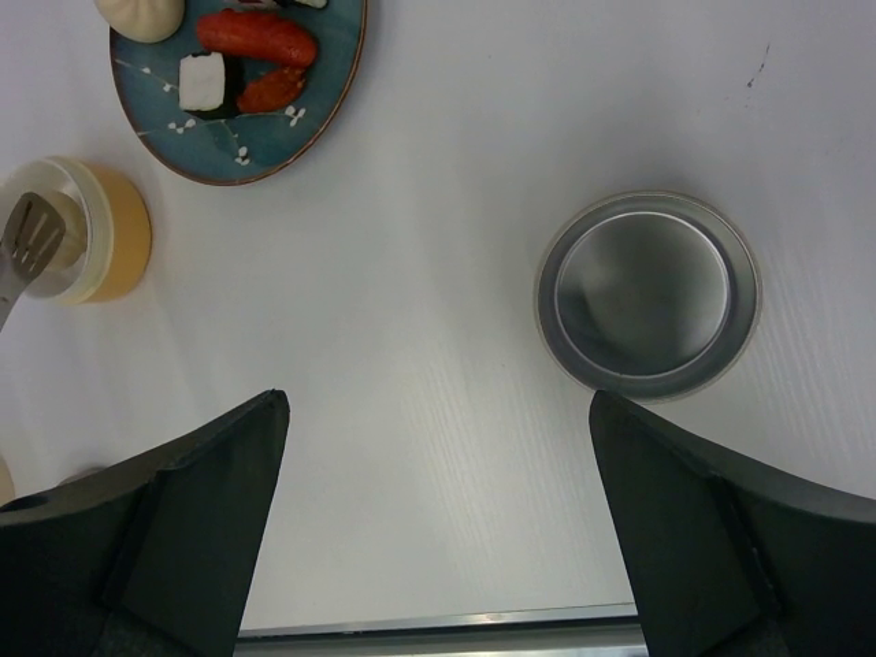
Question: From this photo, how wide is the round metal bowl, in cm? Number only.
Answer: 12.2

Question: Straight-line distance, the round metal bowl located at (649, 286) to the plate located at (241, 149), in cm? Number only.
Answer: 29.7

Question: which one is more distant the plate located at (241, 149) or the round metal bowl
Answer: plate

